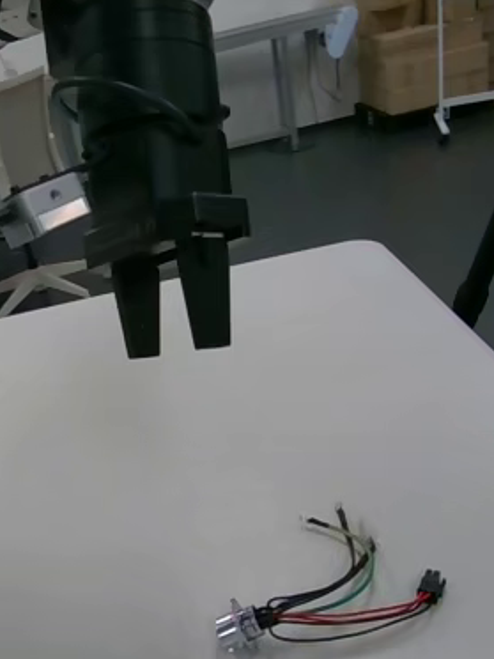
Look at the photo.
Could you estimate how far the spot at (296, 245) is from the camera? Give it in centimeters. 339.6 cm
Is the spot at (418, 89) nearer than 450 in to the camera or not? yes
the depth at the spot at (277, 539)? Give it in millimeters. 571 mm
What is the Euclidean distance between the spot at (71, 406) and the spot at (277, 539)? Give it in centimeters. 37.2 cm
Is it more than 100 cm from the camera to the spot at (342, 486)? no
